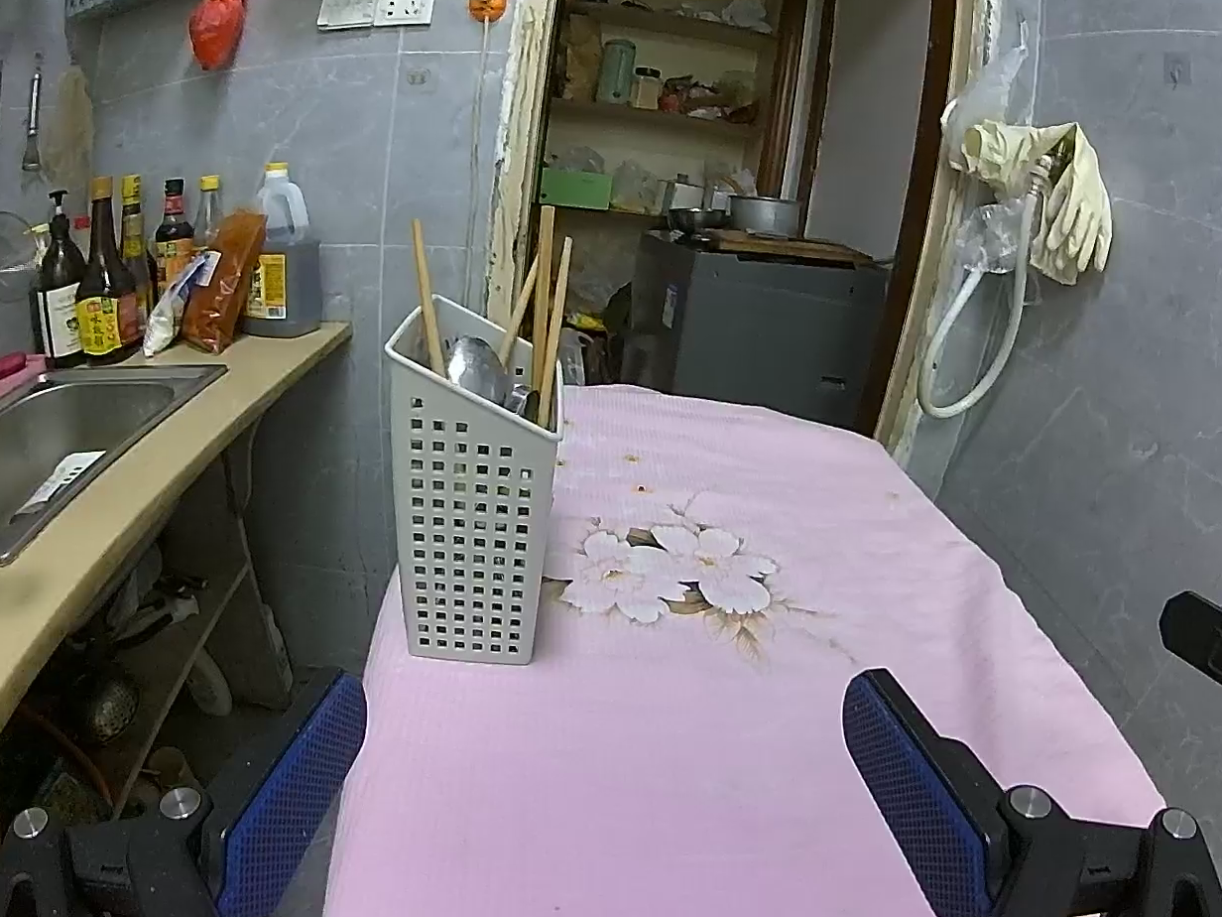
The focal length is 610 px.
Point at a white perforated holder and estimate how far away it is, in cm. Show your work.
Location: (472, 498)
Edge pixels: (393, 492), (552, 483)
Apparent size = √((552 − 393)² + (492 − 483)²) = 159 px
Physical size ≈ 7.2 cm
Depth = focal length × physical size / apparent size = 610 × 7.2 / 159 = 27.6 cm
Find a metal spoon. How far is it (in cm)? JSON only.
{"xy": [479, 371], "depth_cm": 32.8}
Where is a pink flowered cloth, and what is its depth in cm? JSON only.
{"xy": [695, 806], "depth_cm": 25.4}
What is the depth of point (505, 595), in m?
0.29
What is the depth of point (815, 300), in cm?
125.8
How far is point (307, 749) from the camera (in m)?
0.08
